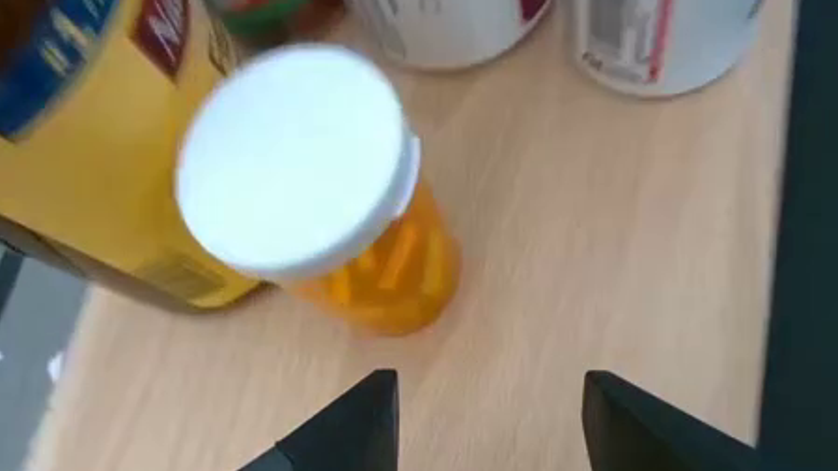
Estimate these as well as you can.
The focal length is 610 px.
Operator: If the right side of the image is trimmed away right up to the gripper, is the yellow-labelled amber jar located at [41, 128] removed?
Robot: no
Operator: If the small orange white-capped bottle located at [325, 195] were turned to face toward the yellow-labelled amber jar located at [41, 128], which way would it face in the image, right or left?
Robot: left
